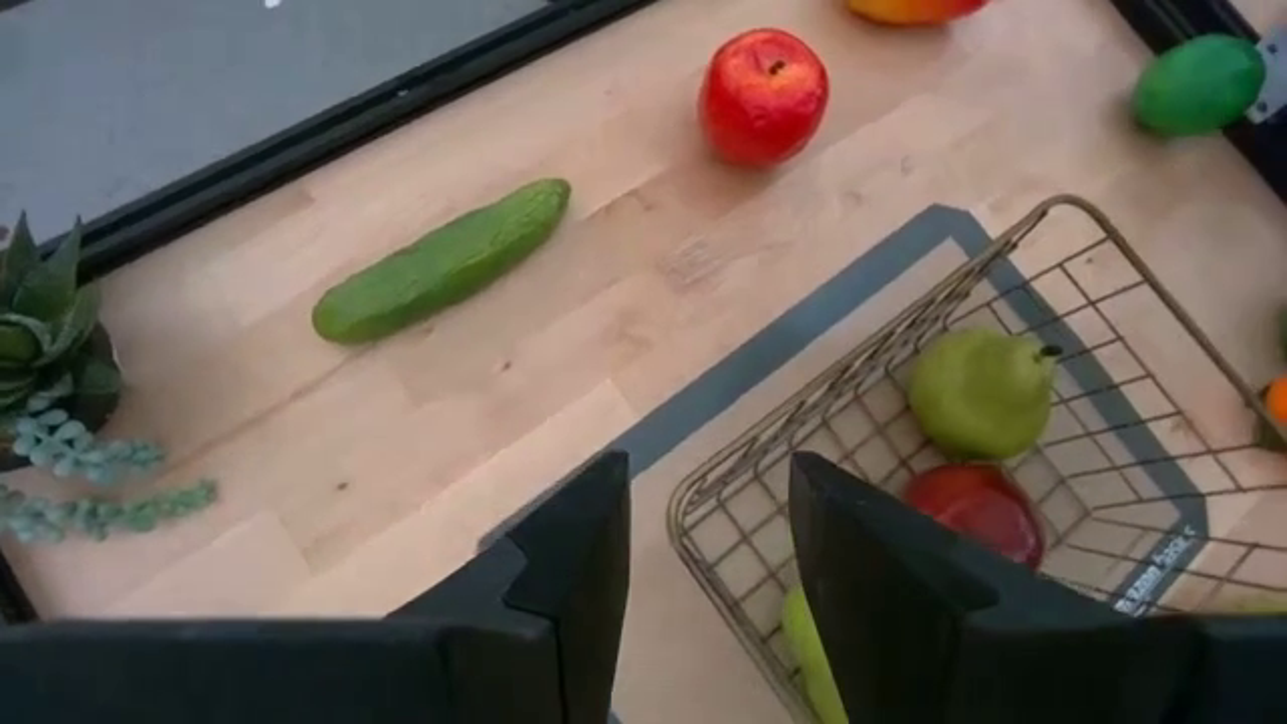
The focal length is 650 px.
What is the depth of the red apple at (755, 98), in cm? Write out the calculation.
True size ≈ 7.9 cm
Endpoints: (698, 98), (829, 98)
Size in the image = 829 - 698 = 131 px
Depth = focal length × true size / size in the image = 650 × 7.9 / 131 = 39.2 cm
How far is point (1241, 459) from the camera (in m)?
0.458
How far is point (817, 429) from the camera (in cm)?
41.0
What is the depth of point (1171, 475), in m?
0.445
